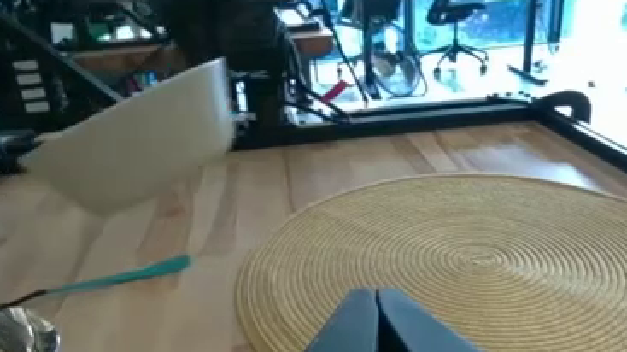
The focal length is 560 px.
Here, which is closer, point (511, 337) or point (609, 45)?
point (511, 337)

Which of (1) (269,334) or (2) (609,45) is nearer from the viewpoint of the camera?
(1) (269,334)

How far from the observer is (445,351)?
0.247 ft

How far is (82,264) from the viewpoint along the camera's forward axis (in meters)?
0.483

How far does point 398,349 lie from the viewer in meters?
0.082

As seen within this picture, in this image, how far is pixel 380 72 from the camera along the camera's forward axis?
15.047ft

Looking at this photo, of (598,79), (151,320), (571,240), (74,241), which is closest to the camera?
(151,320)

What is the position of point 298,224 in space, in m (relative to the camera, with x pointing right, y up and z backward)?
(-0.014, -0.046, -0.517)

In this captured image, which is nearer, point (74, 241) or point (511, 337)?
point (511, 337)

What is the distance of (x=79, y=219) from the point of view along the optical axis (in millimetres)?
575

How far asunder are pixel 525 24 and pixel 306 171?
473.5cm

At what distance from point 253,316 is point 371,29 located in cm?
445.2

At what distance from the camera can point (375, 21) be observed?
15.221 feet

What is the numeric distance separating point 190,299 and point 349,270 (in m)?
0.124

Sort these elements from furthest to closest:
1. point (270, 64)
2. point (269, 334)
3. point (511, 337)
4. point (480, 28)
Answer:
point (480, 28) → point (270, 64) → point (269, 334) → point (511, 337)

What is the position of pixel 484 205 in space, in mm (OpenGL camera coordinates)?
(162, -29, -520)

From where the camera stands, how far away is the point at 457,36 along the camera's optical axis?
4.758 m

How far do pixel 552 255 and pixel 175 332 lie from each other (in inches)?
11.48

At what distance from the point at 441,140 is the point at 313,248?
0.313 meters

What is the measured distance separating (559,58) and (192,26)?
4908 mm

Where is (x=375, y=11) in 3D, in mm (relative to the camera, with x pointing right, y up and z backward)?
(504, 1325, -4607)

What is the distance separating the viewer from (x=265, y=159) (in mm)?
706

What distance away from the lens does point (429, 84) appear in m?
4.619
